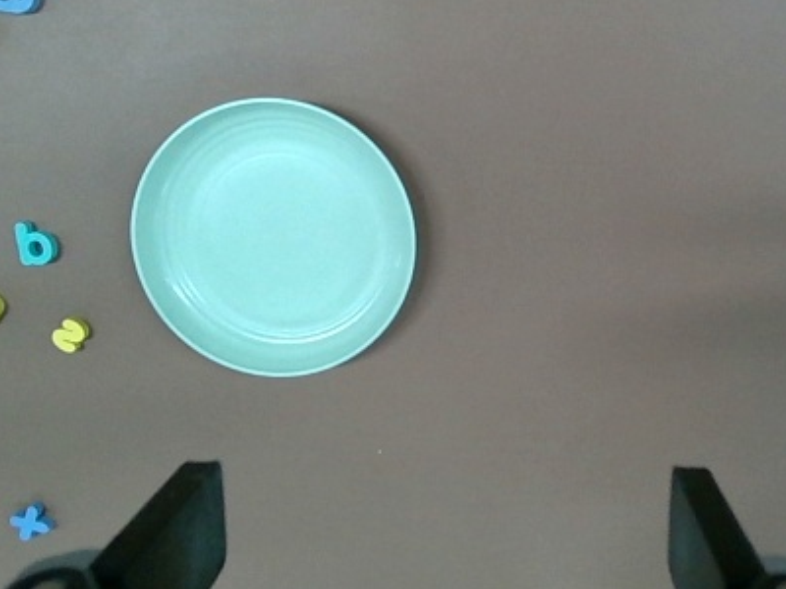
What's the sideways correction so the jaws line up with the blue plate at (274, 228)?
Seen from the wrist camera, the blue plate at (274, 228) is offset from the fingertips by 15.1 centimeters left.
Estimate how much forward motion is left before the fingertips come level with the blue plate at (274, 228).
Along the gripper's pointing direction, the blue plate at (274, 228) lies ahead of the fingertips by 38.7 centimeters.
